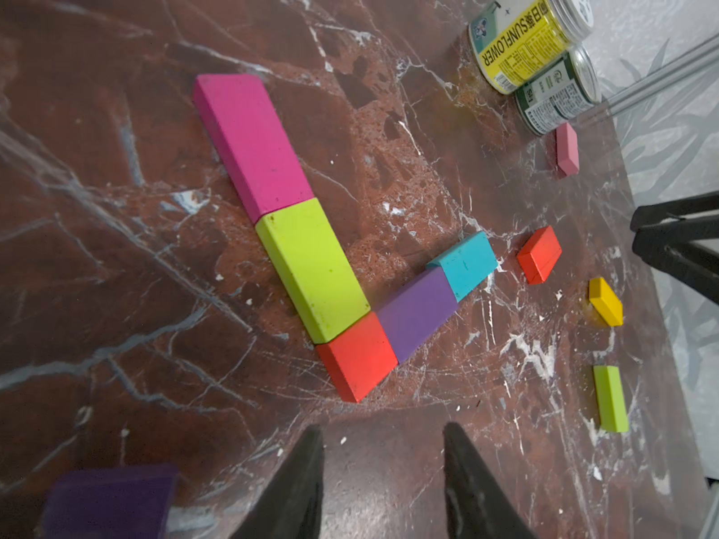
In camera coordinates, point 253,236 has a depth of 0.145 meters.
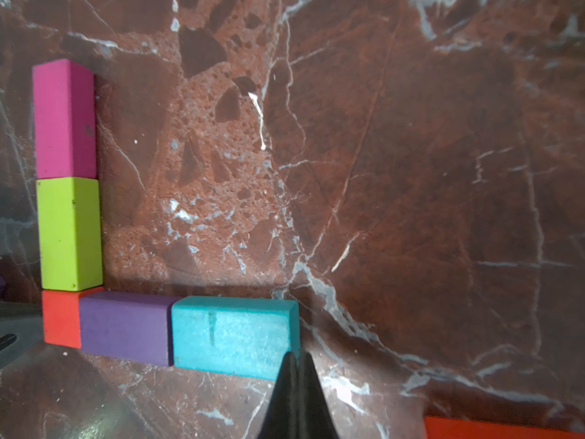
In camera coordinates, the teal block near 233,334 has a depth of 0.110 meters.
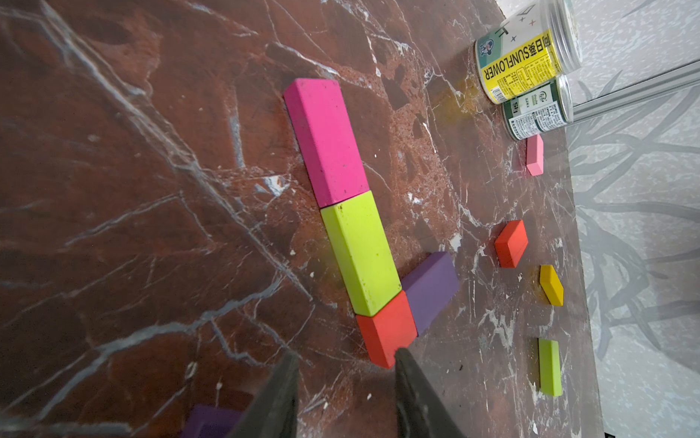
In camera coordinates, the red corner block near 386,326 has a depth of 0.140 meters.
